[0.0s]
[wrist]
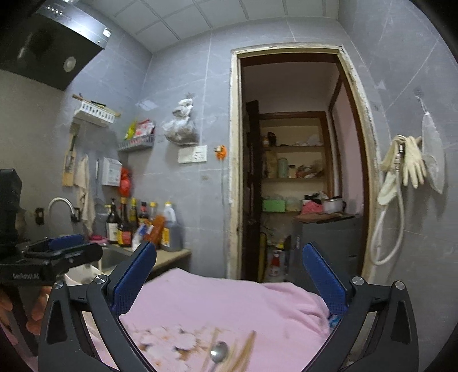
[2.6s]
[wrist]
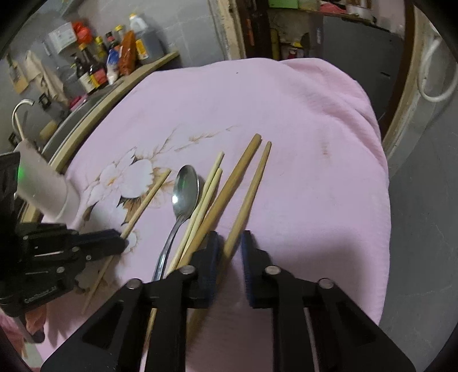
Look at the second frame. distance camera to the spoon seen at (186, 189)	5.6 inches
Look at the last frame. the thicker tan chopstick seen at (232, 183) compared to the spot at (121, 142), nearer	the thicker tan chopstick seen at (232, 183)
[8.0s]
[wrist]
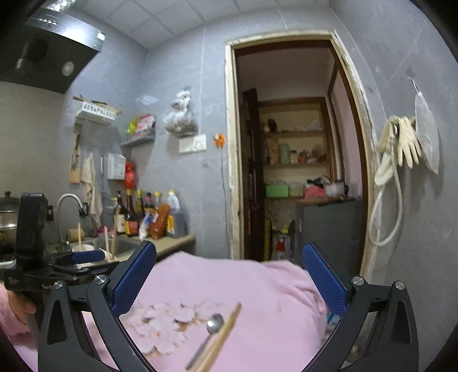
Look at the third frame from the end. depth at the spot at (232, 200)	33.4 inches
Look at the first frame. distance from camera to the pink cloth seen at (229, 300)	15.5 inches
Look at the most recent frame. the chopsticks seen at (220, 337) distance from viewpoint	8.8 inches
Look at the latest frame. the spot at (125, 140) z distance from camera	40.0 inches
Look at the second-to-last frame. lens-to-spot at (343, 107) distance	6.0 inches
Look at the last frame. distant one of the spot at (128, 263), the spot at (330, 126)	the spot at (330, 126)
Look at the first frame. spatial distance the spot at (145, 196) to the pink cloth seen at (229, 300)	33.3 inches
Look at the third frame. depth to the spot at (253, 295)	13.9 inches
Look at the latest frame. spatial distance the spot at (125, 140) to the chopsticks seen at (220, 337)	47.3 inches
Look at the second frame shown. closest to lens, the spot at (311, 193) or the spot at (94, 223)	the spot at (311, 193)
